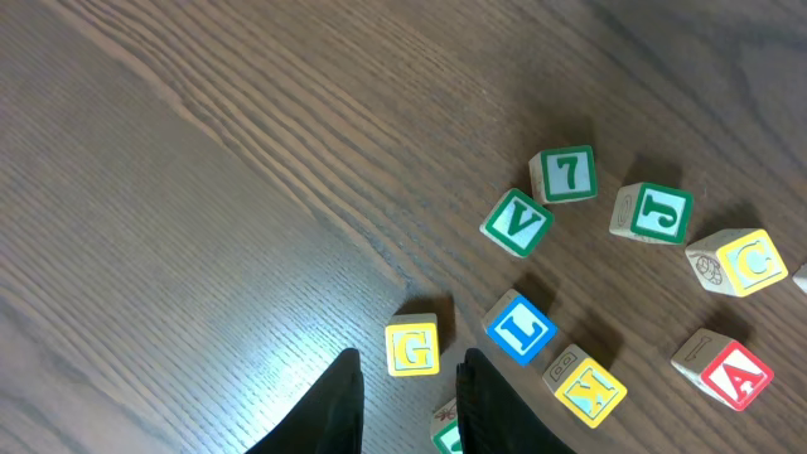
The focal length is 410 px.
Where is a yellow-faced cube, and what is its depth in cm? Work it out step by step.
Pixel: (410, 332)
Opposite edges: (385, 346), (438, 343)
Size in pixels = sqrt((438 - 385)^2 + (346 - 343)^2) = 53 px
Real size ≈ 3.1 cm
Distance = focal length * real size / size in pixels = 410 * 3.1 / 53 = 24.0 cm
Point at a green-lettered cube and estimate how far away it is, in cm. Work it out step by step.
Pixel: (517, 225)
Opposite edges: (494, 206), (540, 240)
Size in pixels = sqrt((540 - 494)^2 + (240 - 206)^2) = 57 px
Real size ≈ 3.2 cm
Distance = focal length * real size / size in pixels = 410 * 3.2 / 57 = 23.0 cm
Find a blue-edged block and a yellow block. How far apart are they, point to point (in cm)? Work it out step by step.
Blue-edged block: pixel (520, 328), depth ≈ 23.5 cm
Yellow block: pixel (593, 391), depth ≈ 23.1 cm
Difference in the image plane ≈ 5.4 cm
Depth difference = 23.5 - 23.1 = 0.4 cm
Straight-line distance = sqrt(difference in the image plane^2 + depth difference^2) = sqrt(5.4^2 + 0.4^2) = 5.4 cm
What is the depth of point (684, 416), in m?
0.26
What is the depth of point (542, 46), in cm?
26.7
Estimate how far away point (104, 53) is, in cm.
29.2
